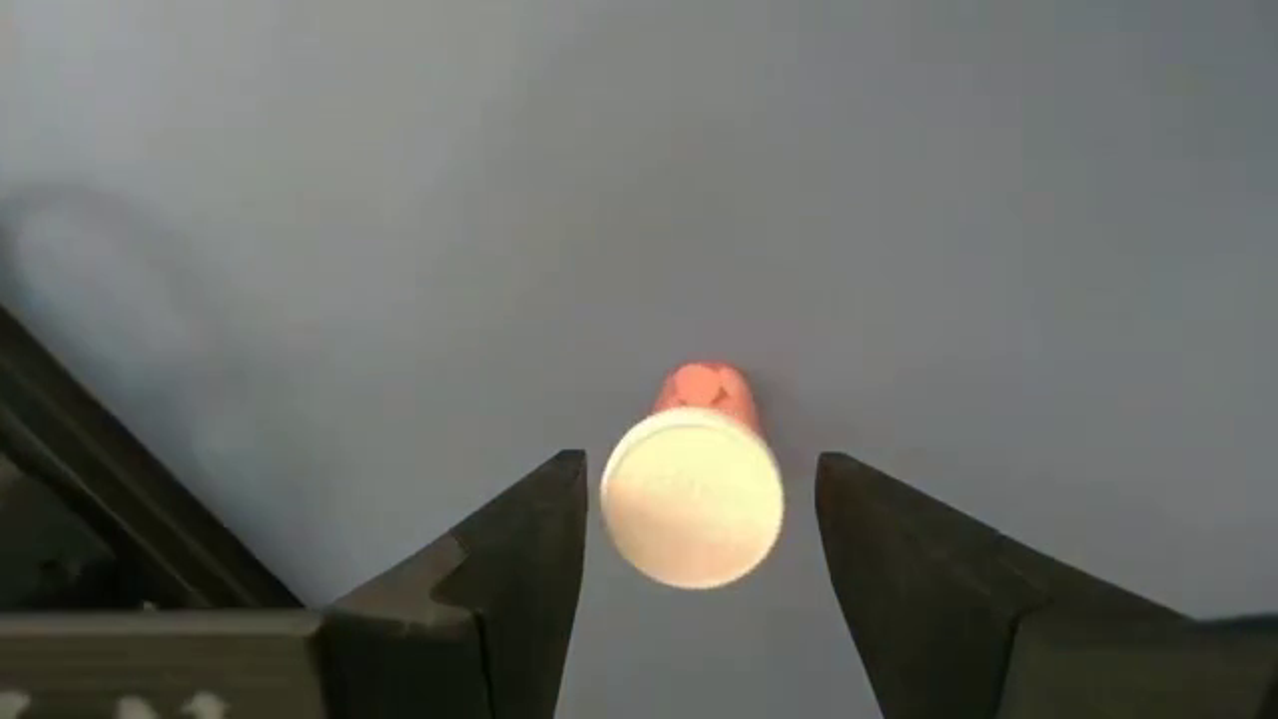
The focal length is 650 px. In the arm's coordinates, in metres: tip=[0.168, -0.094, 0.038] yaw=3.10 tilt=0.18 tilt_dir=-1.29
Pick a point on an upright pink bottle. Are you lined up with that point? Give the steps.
Upright pink bottle: at (693, 486)
Where the gripper would land: (704, 478)
Gap right in the picture ≈ -0.002 m
Gap up in the picture ≈ 0.008 m
Picture right, in the arm's axes = (cos(yaw), sin(yaw)) = (cos(3.10), sin(3.10)) = (-0.999, 0.042)
Picture up, in the arm's axes = (-sin(yaw), cos(yaw)) = (-0.042, -0.999)
Move = gap right · picture right + gap up · picture up = -0.002 · (-0.999, 0.042) + 0.008 · (-0.042, -0.999) = (0.002, -0.008) m
New position = tip + move = (0.168, -0.094) + (0.002, -0.008) = (0.170, -0.102) m
Length of the move = √(0.002² + (-0.008)²) = 0.008 m
Lined up (within 0.02 m)? 0.008 < 0.02, so yes
